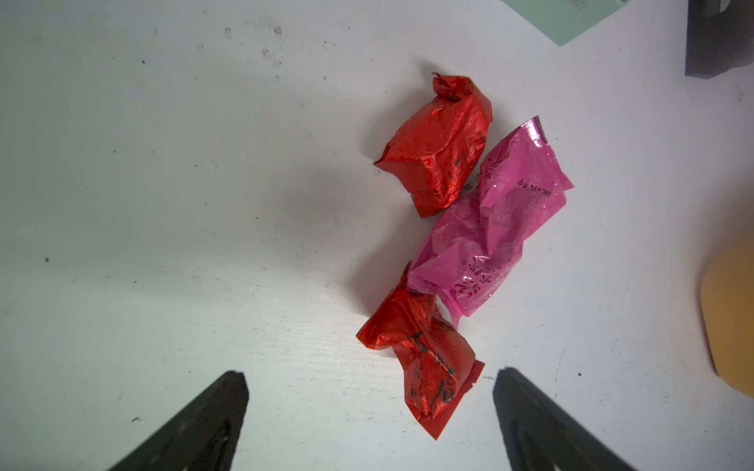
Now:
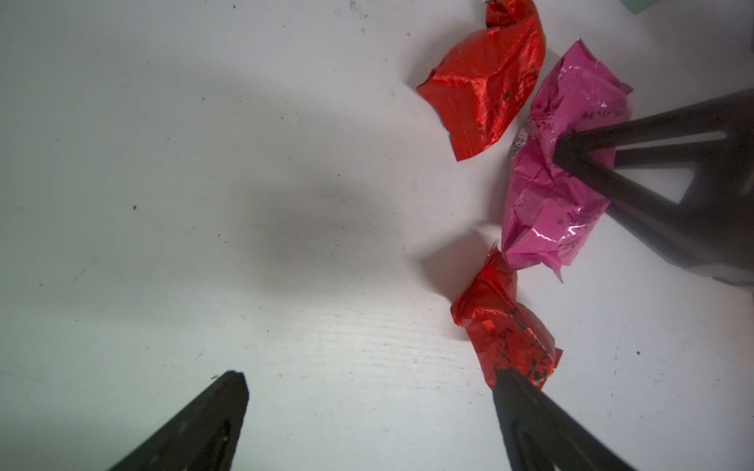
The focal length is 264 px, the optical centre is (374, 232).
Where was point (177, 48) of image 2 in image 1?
[89, 104]
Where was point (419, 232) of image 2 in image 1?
[343, 267]
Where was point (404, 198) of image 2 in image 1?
[326, 235]
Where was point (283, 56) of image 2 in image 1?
[196, 106]
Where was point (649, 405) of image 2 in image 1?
[593, 425]
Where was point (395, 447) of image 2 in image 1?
out of view
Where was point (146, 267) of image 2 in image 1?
[64, 314]
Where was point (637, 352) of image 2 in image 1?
[579, 374]
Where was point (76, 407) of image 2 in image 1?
out of view
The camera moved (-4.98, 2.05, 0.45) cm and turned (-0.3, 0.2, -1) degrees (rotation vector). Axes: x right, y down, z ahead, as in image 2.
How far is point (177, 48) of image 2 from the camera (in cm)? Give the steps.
Same point in image 1: (89, 104)
Lens distortion: small, but non-square pixels can throw off triangulation
Estimated depth ~ 13.2 cm
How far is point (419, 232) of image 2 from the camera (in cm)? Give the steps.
Same point in image 1: (343, 267)
Lens distortion: small
Corrected for the turn = (343, 267) rotated by (0.3, -0.2, 1) degrees = (341, 265)
Shift in x = 341 - 419 = -78 px
Pixels from centre = 341 - 374 = -33 px
Depth = (focal length * move right - pixels from centre * move ahead) / shift = (264 * (-4.98) - (-33) * 0.45) / (-78) = (-1314.72 - (-14.85)) / (-78) = -1299.87 / (-78) = 16.7 cm
